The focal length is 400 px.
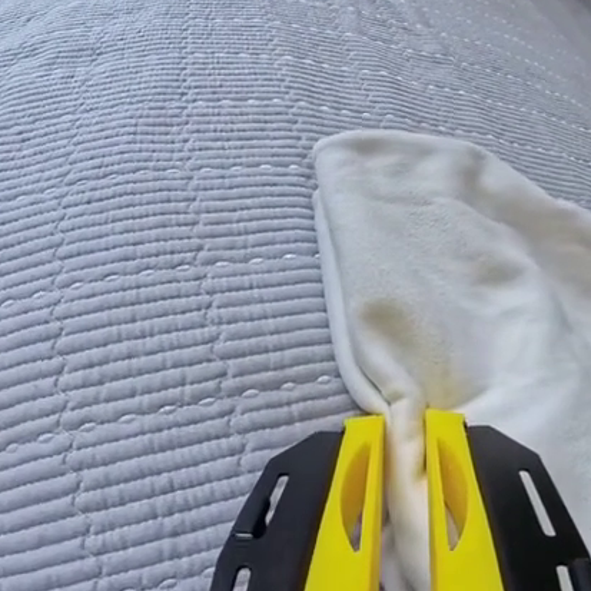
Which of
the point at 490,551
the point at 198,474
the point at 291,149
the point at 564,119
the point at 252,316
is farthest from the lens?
the point at 564,119

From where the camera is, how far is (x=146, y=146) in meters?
0.243

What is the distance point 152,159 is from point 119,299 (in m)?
0.095

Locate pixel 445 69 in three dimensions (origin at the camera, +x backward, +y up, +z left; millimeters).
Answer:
(-390, 252, -141)

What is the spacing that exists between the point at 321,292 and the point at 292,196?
6.7cm

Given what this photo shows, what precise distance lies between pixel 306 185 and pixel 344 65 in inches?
6.64

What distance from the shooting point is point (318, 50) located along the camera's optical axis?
34.7cm

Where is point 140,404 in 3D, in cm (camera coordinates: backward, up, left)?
(-16.9, -4.3, 6.9)

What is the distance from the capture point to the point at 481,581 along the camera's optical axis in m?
0.054

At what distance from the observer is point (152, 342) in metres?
0.183

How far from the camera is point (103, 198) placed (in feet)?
0.721

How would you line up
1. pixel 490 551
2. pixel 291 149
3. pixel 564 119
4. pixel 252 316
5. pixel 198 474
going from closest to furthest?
pixel 490 551 → pixel 198 474 → pixel 252 316 → pixel 291 149 → pixel 564 119

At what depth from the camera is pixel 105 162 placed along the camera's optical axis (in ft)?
0.762

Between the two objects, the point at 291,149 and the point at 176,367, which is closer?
the point at 176,367

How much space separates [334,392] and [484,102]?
0.360 m

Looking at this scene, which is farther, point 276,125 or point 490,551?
point 276,125

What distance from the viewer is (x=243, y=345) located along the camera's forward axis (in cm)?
19.0

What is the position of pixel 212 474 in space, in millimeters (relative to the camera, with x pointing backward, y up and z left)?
(-157, -71, 37)

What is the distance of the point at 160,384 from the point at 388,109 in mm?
274

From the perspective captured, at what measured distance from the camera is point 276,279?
0.213m

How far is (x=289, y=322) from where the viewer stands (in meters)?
0.201

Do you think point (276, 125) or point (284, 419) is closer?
point (284, 419)

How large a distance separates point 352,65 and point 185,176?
208mm
